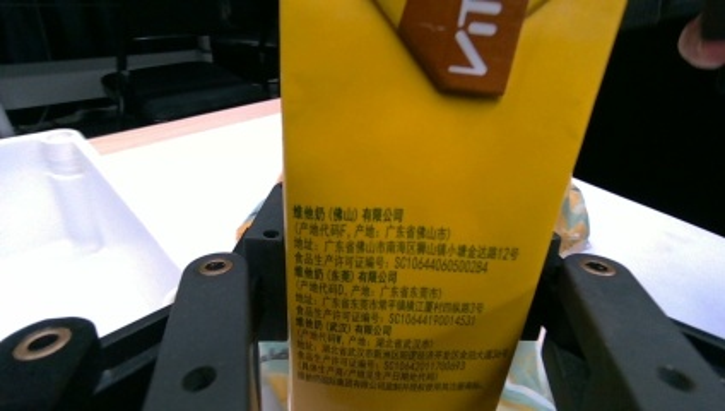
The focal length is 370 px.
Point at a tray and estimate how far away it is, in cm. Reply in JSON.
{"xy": [60, 213], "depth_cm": 24.9}
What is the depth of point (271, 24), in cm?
125.5
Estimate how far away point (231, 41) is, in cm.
159.8
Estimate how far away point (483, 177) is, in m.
0.062
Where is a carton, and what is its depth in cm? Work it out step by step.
Pixel: (428, 213)
Endpoints: (286, 205), (559, 205)
Size in pixels = 559 - 286 = 273 px
Actual size: about 4.8 cm
Depth = focal length * actual size / size in pixels = 370 * 4.8 / 273 = 6.5 cm
